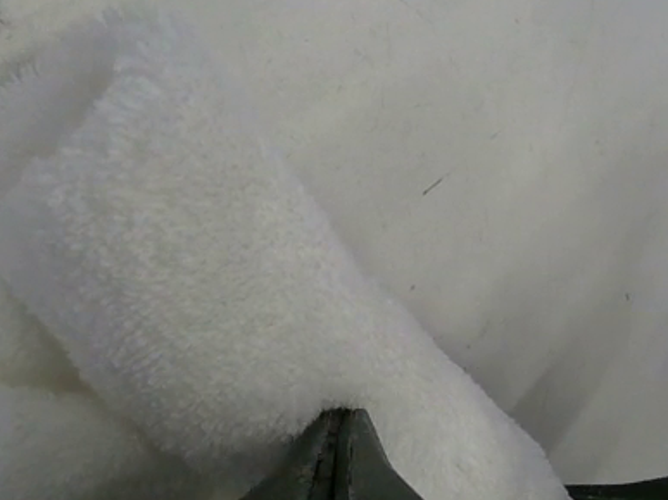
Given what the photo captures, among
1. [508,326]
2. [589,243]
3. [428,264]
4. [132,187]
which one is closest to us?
[132,187]

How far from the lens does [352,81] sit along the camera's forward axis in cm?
18.7

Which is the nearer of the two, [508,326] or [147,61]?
[147,61]

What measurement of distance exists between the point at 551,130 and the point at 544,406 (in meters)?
0.110

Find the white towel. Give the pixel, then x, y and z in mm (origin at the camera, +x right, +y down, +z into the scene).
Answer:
(199, 300), at (-25, 10, 129)

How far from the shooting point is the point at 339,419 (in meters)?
0.131

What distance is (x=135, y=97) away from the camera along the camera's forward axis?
0.128 metres

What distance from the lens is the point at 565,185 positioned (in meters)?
0.256

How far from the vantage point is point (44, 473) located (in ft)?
0.436

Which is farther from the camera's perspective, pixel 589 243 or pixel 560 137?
pixel 589 243

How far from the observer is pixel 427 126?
20.6 cm

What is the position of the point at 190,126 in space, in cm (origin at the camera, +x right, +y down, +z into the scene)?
(-2.7, -2.4, 13.4)

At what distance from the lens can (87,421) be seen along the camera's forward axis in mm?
138

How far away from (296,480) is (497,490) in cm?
8.6

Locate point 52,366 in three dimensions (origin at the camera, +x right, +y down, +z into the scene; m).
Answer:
(-0.055, 0.023, 0.134)

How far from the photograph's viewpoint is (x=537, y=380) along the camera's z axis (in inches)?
10.30

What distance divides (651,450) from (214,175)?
0.996 ft

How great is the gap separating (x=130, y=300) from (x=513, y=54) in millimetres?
161
